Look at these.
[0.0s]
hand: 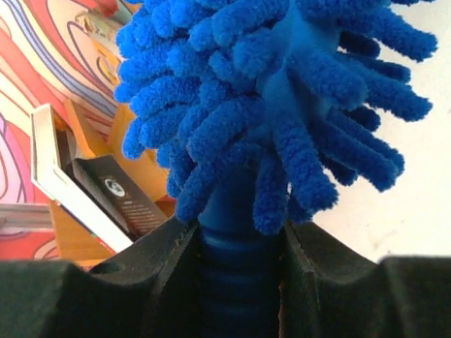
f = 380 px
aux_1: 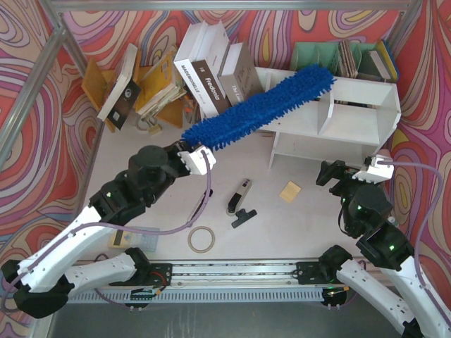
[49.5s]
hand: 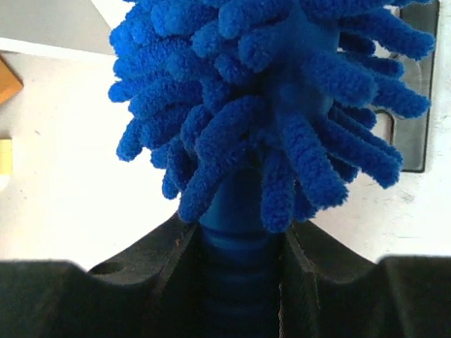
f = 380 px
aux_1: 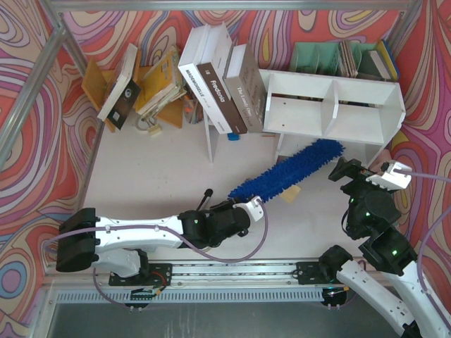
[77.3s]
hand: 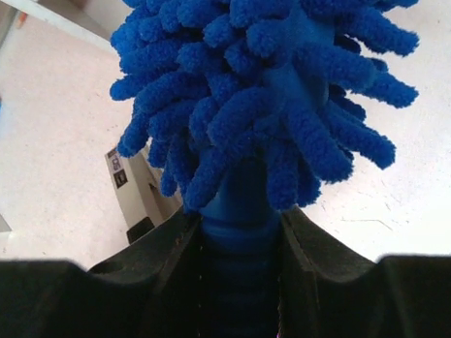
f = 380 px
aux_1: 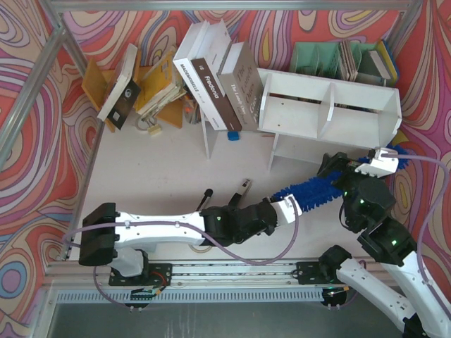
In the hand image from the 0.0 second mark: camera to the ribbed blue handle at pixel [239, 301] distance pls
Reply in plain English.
Along the camera's viewing axis, the ribbed blue handle at pixel [239, 301] is 10.4 cm out.
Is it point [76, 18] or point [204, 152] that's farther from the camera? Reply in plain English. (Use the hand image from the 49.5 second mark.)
Between point [76, 18] and point [204, 152], the greater distance from the camera belongs to point [76, 18].
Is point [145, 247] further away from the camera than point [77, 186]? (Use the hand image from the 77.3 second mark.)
No.
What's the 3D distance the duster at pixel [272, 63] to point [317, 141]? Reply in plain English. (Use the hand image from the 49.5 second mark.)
The segment joining the duster at pixel [272, 63] and point [317, 141] has a length of 2.0 cm.
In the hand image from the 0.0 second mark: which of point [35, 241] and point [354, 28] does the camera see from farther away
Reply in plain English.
Of the two, point [35, 241] and point [354, 28], the farther is point [35, 241].
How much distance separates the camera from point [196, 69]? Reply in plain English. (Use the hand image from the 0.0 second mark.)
The camera is separated from point [196, 69] by 9.0 cm.
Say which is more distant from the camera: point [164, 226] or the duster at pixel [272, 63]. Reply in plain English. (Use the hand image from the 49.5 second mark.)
Of point [164, 226] and the duster at pixel [272, 63], the camera is farther from point [164, 226].
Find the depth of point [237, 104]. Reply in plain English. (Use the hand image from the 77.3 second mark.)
By my estimate, point [237, 104] is 9.1 cm from the camera.
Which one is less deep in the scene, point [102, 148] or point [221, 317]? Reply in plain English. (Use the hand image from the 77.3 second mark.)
In the comparison between point [102, 148] and point [221, 317], the closer to the camera is point [221, 317].
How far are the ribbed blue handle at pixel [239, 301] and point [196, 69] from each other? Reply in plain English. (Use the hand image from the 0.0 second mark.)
The distance separating the ribbed blue handle at pixel [239, 301] and point [196, 69] is roughly 6.2 cm.
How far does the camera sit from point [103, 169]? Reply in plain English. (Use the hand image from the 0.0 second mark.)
Measured from the camera, point [103, 169] is 49.0 cm away.
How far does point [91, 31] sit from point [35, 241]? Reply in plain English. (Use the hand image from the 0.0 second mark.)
A straight line from point [35, 241] to point [91, 31] would be 39.4 cm long.
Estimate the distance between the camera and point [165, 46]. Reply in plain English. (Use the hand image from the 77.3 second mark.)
The distance from the camera to point [165, 46] is 10.4 cm.
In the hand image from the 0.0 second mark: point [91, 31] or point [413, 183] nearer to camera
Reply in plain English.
Between point [91, 31] and point [413, 183], the one more in the foreground is point [413, 183].
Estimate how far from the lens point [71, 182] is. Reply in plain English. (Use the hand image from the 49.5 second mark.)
The camera sees point [71, 182] at a depth of 46.2 cm.
